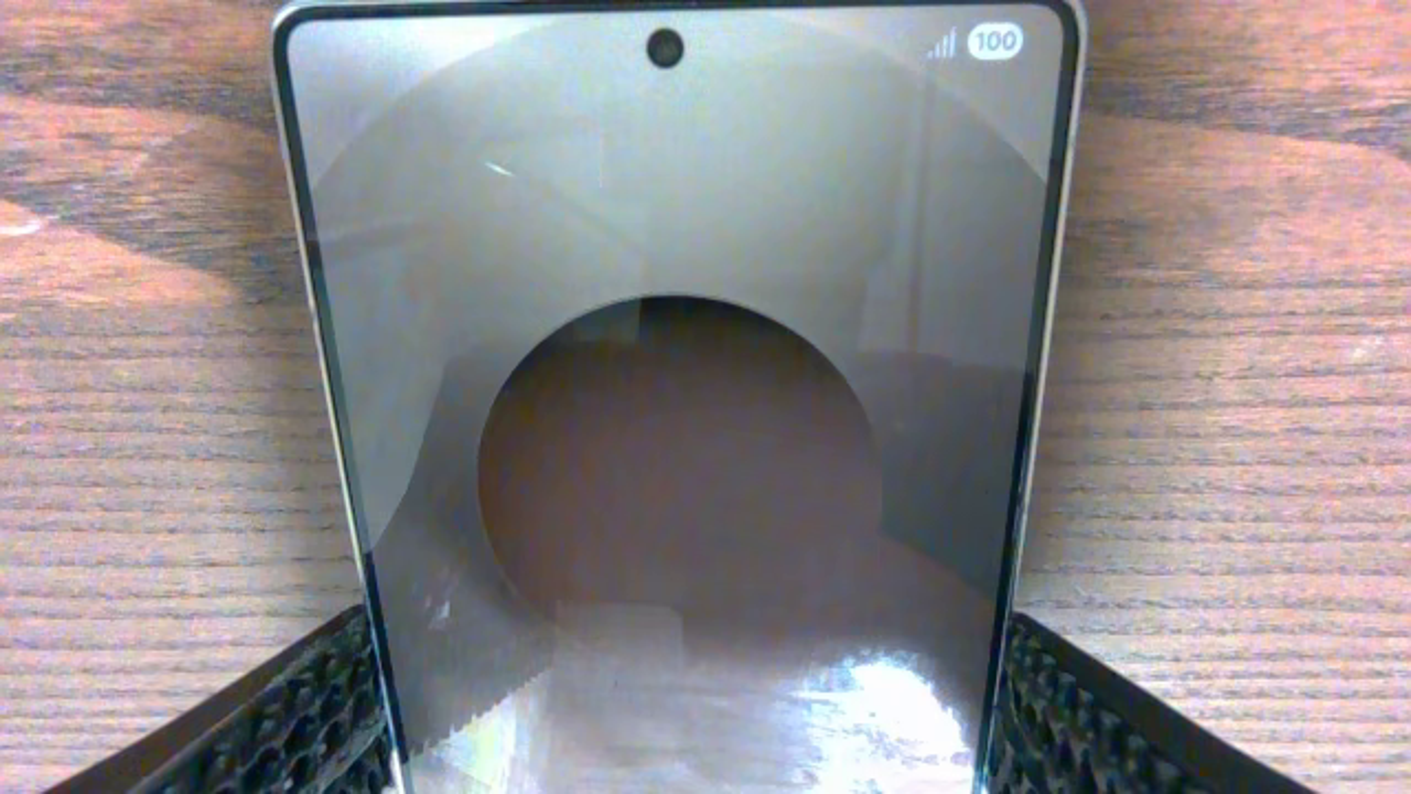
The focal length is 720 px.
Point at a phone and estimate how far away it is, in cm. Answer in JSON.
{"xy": [677, 217], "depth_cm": 7.7}
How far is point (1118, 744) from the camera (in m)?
0.067
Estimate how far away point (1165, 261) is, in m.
0.081
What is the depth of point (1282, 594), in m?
0.095
